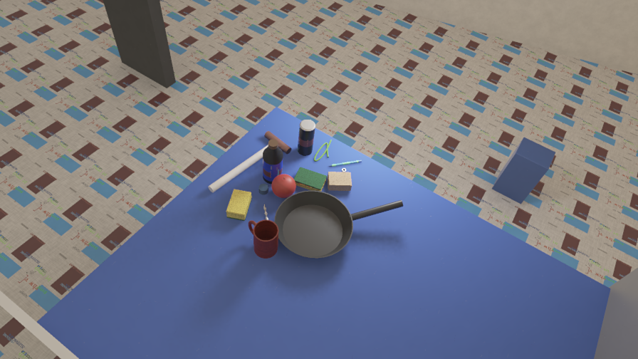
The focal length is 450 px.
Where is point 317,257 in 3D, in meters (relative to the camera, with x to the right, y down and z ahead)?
(-0.003, 0.223, 1.278)

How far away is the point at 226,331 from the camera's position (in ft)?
3.839

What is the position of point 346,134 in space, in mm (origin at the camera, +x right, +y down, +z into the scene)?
(170, -281, 2773)

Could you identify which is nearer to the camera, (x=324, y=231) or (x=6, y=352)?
(x=324, y=231)

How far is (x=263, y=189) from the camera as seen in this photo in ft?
4.708

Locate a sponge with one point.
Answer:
(310, 179)

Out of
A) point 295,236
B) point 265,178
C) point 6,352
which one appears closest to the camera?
point 295,236

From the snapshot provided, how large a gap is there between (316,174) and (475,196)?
1.415 m

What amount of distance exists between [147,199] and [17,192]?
2.143 feet

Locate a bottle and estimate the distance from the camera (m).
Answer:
(272, 162), 1.389 m

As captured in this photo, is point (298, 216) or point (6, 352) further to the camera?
point (6, 352)

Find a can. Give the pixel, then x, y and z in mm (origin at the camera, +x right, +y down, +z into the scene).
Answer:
(306, 137), at (-42, -139, 1489)

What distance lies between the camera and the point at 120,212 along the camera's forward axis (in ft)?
7.475

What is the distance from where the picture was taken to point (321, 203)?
1.435m

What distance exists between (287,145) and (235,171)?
20.8 cm

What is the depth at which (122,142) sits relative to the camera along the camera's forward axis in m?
2.559

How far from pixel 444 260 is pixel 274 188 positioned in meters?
0.570

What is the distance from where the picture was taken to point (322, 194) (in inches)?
56.02

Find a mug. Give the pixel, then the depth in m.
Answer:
[265,233], 1.331 m

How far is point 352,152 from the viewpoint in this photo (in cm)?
159.8

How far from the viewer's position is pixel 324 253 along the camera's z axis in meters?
1.334
